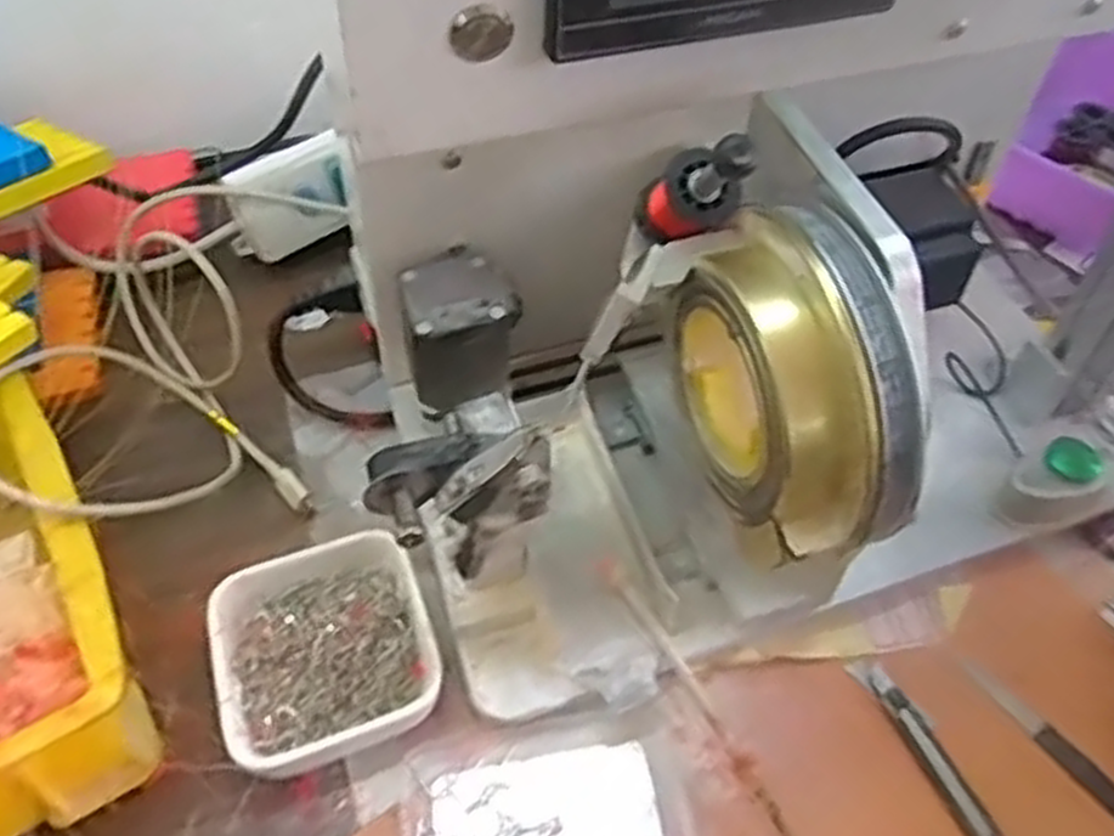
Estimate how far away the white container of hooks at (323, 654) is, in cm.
39.8
